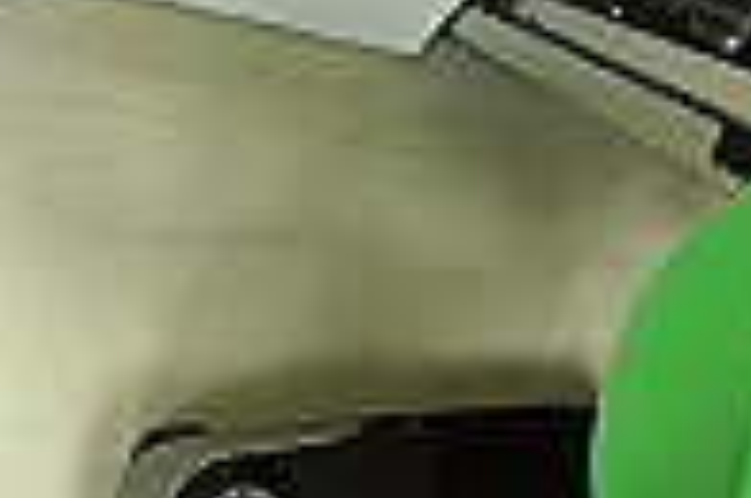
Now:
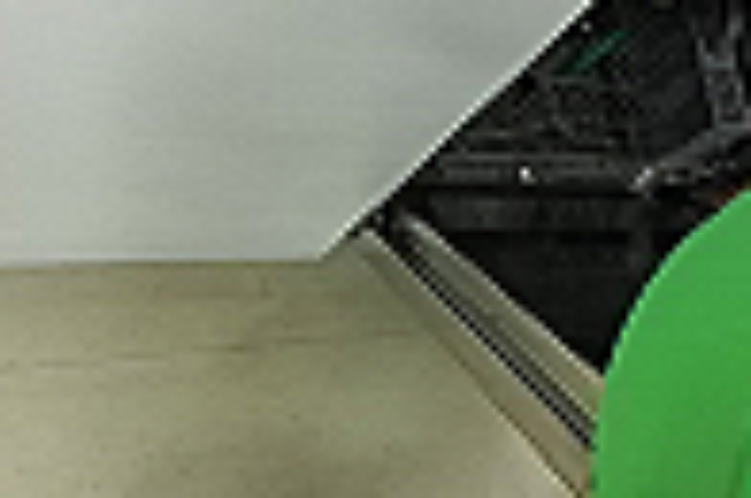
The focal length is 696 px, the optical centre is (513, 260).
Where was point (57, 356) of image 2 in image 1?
[156, 109]
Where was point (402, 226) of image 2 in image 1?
[502, 2]
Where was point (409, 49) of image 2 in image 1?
out of view
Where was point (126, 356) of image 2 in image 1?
[219, 124]
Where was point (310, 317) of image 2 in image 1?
[391, 127]
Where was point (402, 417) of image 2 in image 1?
[471, 238]
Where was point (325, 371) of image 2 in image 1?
[402, 180]
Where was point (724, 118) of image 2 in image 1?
out of view
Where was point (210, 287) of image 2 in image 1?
[301, 78]
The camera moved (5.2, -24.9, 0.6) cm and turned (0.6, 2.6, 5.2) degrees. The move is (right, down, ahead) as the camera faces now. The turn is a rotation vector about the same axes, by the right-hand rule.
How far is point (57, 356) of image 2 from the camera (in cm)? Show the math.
In image 1: (156, 109)
Lens distortion: small
Without the rotation = (156, 109) rotated by (-0.6, -2.6, -5.2) degrees = (104, 148)
Parallax in y = 148 − 356 = -208 px
Pixels from centre = 148 − 260 = -112 px
Depth = (focal length × move down − pixels from centre × move ahead) ÷ parallax = (696 × (-24.9) − (-112) × 0.6) ÷ (-208) = (-17330.4 − (-67.2)) ÷ (-208) = -17263.2 ÷ (-208) = 83.0 cm
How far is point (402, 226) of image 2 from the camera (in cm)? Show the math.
In image 1: (502, 2)
Lens distortion: small
Without the rotation = (502, 2) rotated by (-0.6, -2.6, -5.2) degrees = (448, 13)
Parallax in y = 13 − 226 = -213 px
Pixels from centre = 13 − 260 = -247 px
Depth = (focal length × move down − pixels from centre × move ahead) ÷ parallax = (696 × (-24.9) − (-247) × 0.6) ÷ (-213) = (-17330.4 − (-148.2)) ÷ (-213) = -17182.2 ÷ (-213) = 80.7 cm
